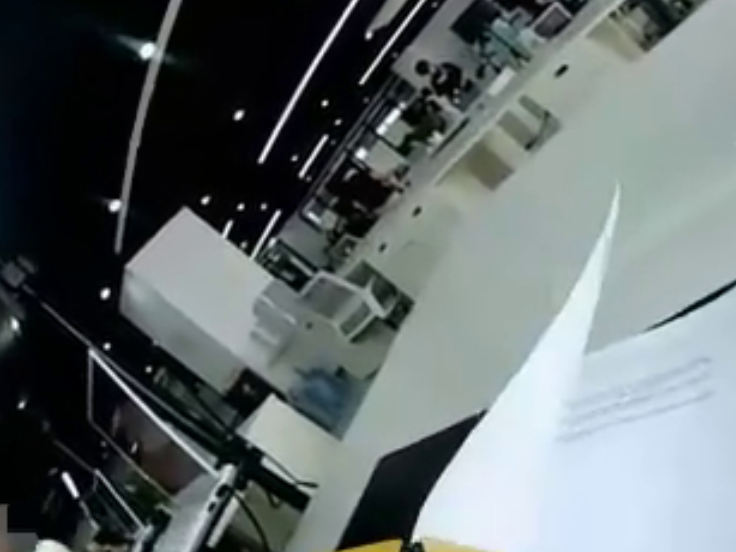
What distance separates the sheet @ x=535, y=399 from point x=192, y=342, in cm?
487.5 cm.

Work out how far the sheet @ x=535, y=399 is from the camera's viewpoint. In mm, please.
137 mm.

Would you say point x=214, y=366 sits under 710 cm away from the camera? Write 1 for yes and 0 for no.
1

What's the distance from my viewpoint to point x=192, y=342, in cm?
465.4 cm.

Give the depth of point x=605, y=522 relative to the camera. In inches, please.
8.3 in.

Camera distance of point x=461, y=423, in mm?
460 mm.

